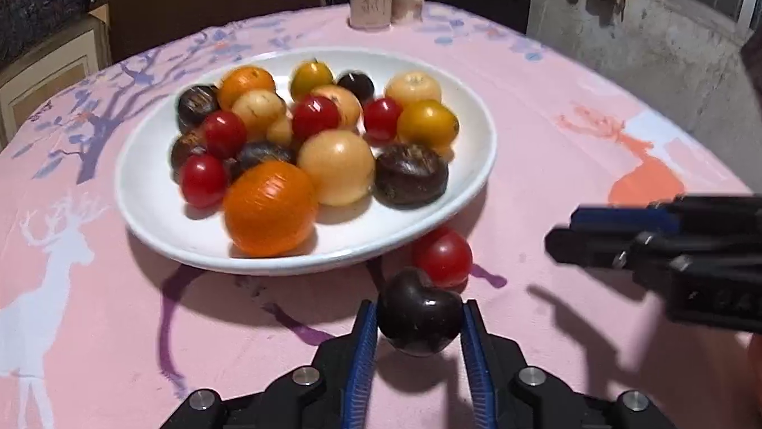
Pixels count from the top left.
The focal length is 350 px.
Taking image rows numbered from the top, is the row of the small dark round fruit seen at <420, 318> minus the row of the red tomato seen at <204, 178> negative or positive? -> positive
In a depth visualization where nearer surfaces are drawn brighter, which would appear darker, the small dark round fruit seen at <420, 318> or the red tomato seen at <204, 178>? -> the red tomato
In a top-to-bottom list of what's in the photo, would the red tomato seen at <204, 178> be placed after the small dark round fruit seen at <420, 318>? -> no
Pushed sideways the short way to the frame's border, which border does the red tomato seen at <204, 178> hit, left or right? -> left
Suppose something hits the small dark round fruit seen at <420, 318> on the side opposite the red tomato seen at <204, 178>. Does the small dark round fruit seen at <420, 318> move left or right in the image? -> left
